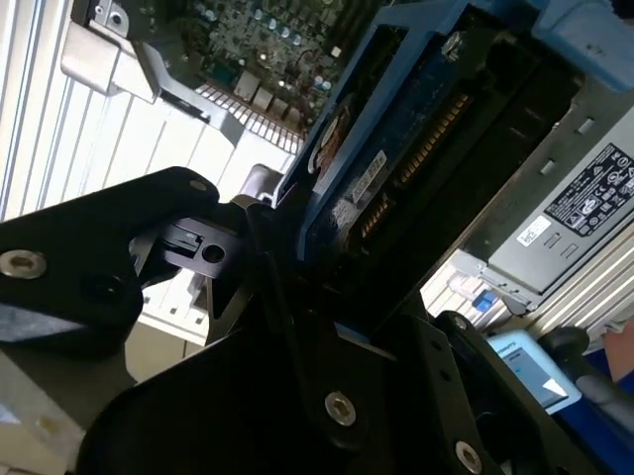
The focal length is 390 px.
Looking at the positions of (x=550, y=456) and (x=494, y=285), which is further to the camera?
(x=494, y=285)

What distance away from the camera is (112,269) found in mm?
69

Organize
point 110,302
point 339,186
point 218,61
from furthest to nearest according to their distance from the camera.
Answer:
point 218,61 → point 339,186 → point 110,302

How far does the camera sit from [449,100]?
3.21 inches

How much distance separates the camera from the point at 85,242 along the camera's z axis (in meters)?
0.071

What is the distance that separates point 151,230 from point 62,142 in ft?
1.478

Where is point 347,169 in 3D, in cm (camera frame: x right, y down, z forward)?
(0.9, -2.1, 11.5)

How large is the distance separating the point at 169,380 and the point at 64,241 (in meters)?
0.032

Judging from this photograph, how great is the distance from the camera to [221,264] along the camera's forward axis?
0.104 meters

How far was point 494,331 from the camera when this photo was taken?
0.585 metres

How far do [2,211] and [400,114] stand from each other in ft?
1.864

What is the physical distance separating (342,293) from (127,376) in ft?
0.173

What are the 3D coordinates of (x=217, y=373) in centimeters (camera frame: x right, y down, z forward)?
(-1.7, 2.3, 6.8)

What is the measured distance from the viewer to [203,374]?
0.066 metres

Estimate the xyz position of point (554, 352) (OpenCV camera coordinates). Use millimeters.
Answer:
(366, 173, 599)

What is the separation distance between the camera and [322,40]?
0.373 m

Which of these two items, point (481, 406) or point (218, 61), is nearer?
point (481, 406)

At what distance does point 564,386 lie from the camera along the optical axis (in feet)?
1.995

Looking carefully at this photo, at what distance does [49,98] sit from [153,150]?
11.6cm

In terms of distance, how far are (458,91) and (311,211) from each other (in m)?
0.058

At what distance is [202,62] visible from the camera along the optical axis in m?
0.377

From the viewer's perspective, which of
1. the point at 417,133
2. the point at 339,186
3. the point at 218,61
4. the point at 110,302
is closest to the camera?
the point at 110,302
